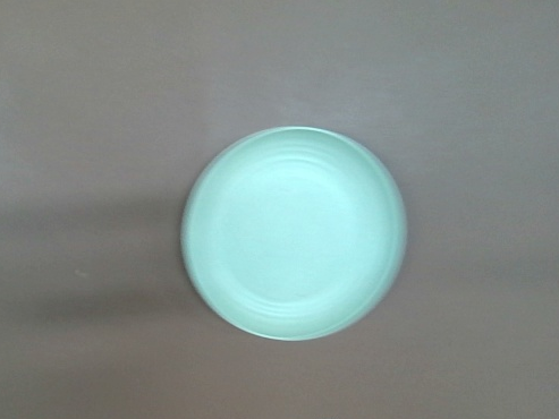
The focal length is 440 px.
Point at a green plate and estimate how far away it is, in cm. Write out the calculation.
Location: (294, 224)
Opposite edges: (181, 233), (405, 233)
Size in the image = 405 - 181 = 224 px
Physical size ≈ 23.8 cm
Distance = focal length * physical size / size in the image = 440 * 23.8 / 224 = 46.8 cm
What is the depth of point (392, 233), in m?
0.464
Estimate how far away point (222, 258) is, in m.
0.483
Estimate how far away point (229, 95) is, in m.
0.452
